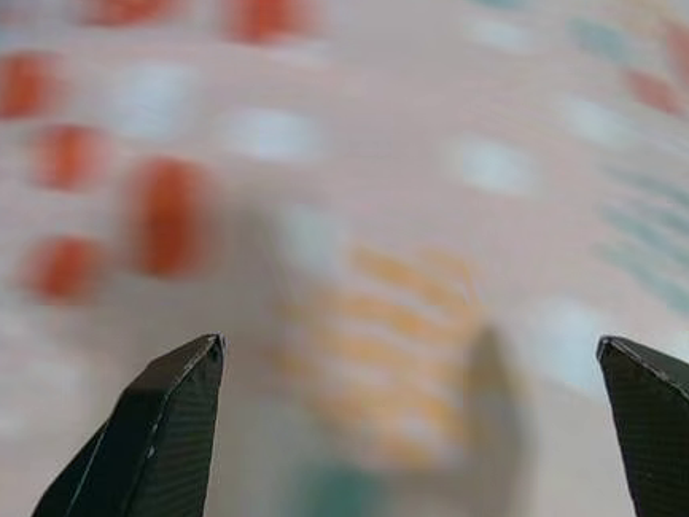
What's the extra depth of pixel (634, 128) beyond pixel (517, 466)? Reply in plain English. The range offset of pixel (634, 128) beyond pixel (517, 466) is 5.6 centimetres.
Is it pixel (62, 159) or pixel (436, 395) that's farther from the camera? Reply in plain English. Depth comparison of pixel (62, 159) and pixel (436, 395): the farther is pixel (62, 159).
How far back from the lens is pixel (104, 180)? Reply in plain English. Pixel (104, 180) is at a depth of 16.6 centimetres.
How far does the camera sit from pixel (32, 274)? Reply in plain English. Seen from the camera, pixel (32, 274) lies at a depth of 15.6 centimetres.
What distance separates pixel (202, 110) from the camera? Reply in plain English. Seen from the camera, pixel (202, 110) lies at a depth of 17.2 centimetres.
